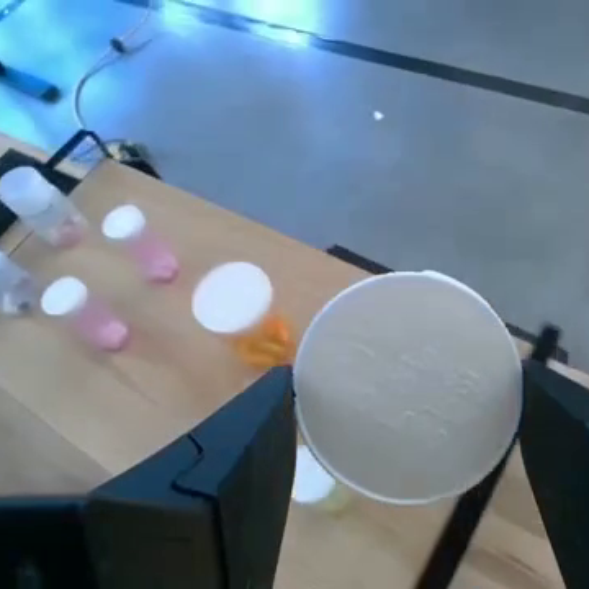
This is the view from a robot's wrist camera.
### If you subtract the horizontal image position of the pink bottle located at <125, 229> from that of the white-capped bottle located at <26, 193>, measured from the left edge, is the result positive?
no

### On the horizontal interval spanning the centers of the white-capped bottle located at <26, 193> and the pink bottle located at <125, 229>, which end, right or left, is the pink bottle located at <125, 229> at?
right

